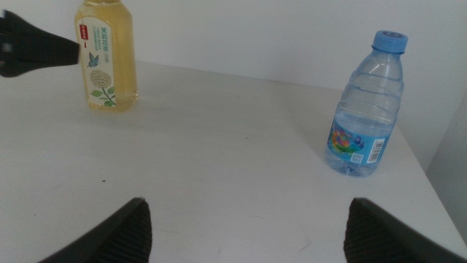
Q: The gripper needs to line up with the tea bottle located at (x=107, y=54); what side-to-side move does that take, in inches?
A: From here, 6.5 inches left.
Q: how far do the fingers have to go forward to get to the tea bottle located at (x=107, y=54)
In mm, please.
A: 323 millimeters or so.
